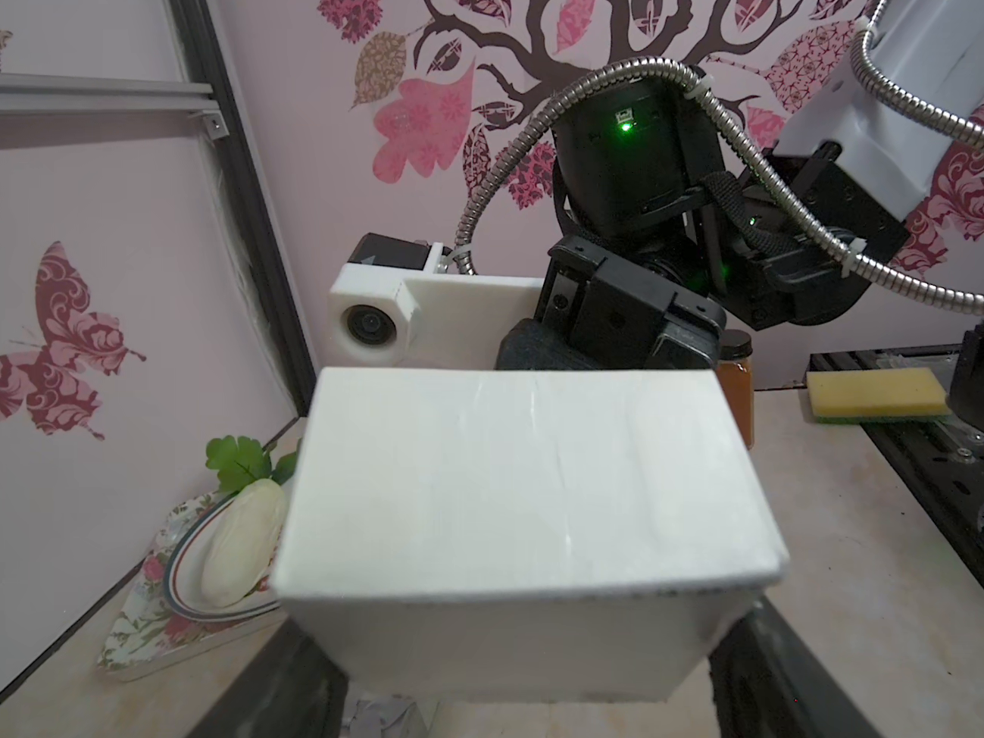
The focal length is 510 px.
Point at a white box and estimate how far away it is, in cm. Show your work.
Position in the image: (532, 541)
Edges: (284, 533), (780, 537)
Apparent size = sqrt((780 - 284)**2 + (537 - 533)**2) = 496 px
True size ~ 6.4 cm
Depth = focal length * true size / apparent size = 510 * 6.4 / 496 = 6.6 cm
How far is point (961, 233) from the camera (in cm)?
60.2
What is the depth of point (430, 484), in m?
0.069
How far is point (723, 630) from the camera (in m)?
0.074
